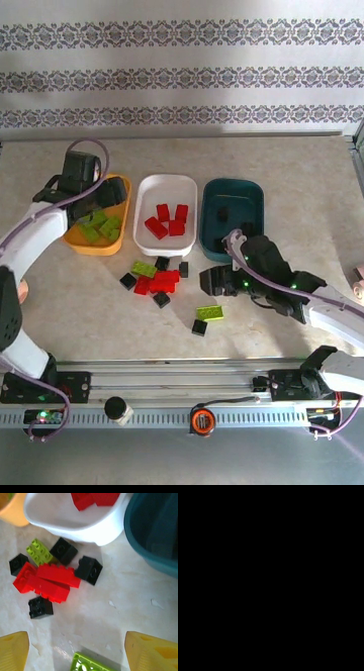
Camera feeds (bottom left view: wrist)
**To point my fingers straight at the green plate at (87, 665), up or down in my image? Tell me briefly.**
Down.

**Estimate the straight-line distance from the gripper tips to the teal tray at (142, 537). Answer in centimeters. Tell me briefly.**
Close to 15.1 centimetres.

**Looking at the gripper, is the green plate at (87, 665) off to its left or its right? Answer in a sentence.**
I'd say right.

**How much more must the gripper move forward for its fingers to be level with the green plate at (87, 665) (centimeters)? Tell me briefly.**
Around 4.8 centimetres forward.

